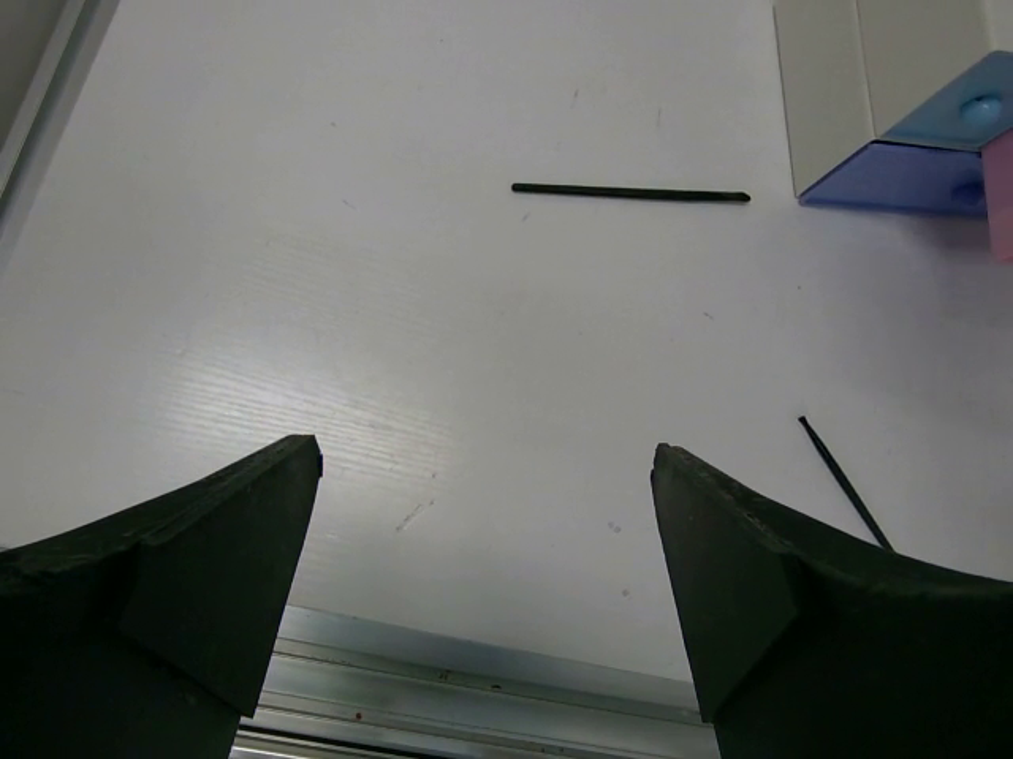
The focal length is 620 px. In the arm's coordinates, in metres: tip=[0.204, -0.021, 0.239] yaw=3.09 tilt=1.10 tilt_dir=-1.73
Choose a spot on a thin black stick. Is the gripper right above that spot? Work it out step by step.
Thin black stick: pixel (820, 446)
Spot straight below the gripper: (421, 492)
Gap right in the image ≈ 0.272 m
Gap up in the image ≈ 0.033 m
Image right, in the arm's axes = (cos(yaw), sin(yaw)) = (cos(3.09), sin(3.09)) = (-0.999, 0.052)
Image up, in the arm's axes = (-sin(yaw), cos(yaw)) = (-0.052, -0.999)
Move = gap right × image right + gap up × image up = 0.272 × (-0.999, 0.052) + 0.033 × (-0.052, -0.999) = (-0.273, -0.019) m
New position = tip + move = (0.204, -0.021) + (-0.273, -0.019) = (-0.069, -0.040) m
Length of the move = √((-0.273)² + (-0.019)²) = 0.274 m
Lined up (within 0.02 m)? 0.274 ≥ 0.02, so no
